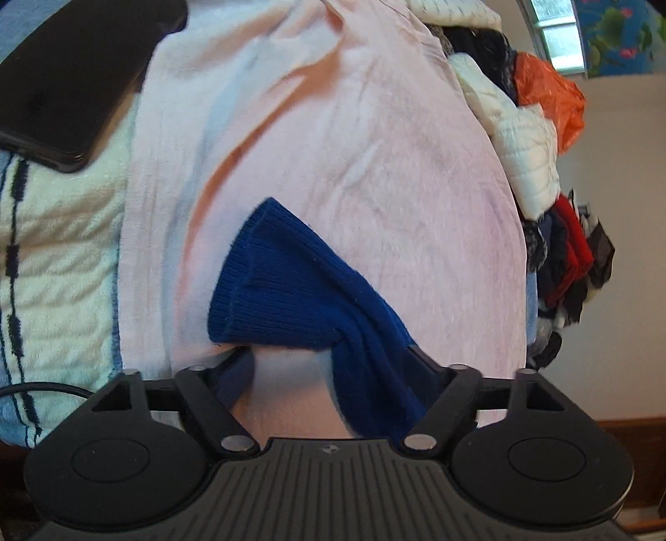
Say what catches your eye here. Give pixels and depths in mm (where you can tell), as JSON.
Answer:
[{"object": "black phone", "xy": [75, 79]}, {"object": "cable", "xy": [41, 388]}, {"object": "ribbed cuff", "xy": [265, 283], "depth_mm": 131}, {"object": "pale striped blanket", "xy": [62, 258], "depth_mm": 81}]

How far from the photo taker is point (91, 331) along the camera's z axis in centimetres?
9.1

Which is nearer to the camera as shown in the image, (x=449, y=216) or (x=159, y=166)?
(x=159, y=166)

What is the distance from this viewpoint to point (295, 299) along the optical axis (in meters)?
0.141

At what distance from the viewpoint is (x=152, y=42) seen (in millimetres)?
111

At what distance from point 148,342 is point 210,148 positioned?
0.083 meters

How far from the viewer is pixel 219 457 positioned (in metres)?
0.057

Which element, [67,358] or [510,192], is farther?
[510,192]

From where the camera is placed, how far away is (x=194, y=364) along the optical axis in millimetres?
115

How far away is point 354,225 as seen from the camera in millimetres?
185

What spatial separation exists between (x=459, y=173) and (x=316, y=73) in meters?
0.247

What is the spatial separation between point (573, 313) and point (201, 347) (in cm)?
229.2

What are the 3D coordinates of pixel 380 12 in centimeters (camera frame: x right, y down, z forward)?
(5.9, -31.8, 27.1)

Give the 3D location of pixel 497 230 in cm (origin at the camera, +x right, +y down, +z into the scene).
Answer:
(29.9, -8.3, 50.2)

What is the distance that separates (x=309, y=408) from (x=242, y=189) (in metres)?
0.118

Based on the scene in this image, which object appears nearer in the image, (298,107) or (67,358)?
(67,358)

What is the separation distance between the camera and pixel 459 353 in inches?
13.01

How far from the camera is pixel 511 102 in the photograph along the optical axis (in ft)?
1.985
